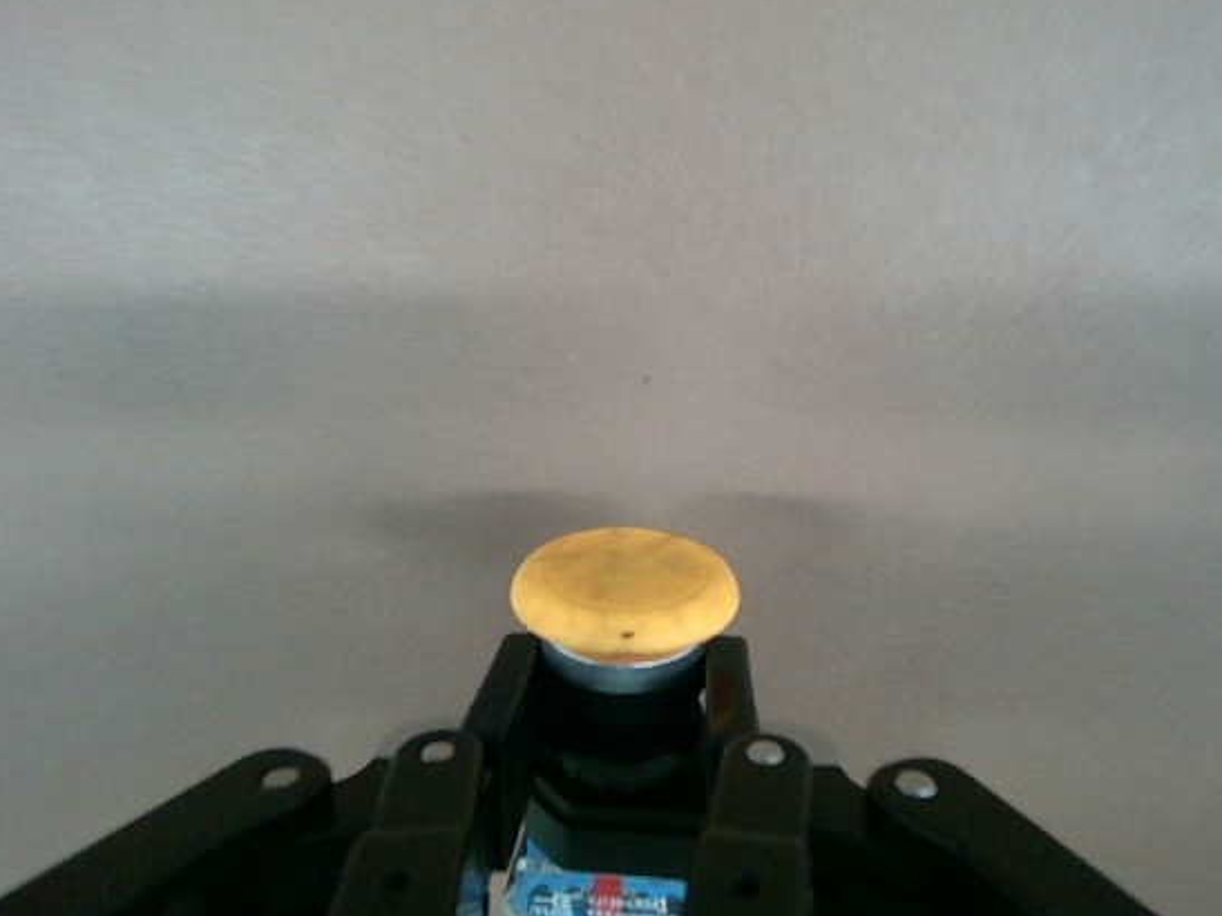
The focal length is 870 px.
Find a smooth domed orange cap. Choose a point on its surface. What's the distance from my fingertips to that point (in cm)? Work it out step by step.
Where the fingertips would meet: pixel (622, 721), depth: about 16.4 cm
Smooth domed orange cap: pixel (617, 595), depth: about 14.9 cm
Forward = object depth - fingertip depth = 14.9 - 16.4 = -1.5 cm
Right of the fingertips: about 0.0 cm
Down from the fingertips: about -2.8 cm
Total distance = sqrt(forward^2 + right^2 + down^2) = sqrt((-1.5)^2 + 0.0^2 + (-2.8)^2) = 3.2 cm
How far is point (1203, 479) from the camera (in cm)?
21.0
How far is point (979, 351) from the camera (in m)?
0.207
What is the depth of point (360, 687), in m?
0.225
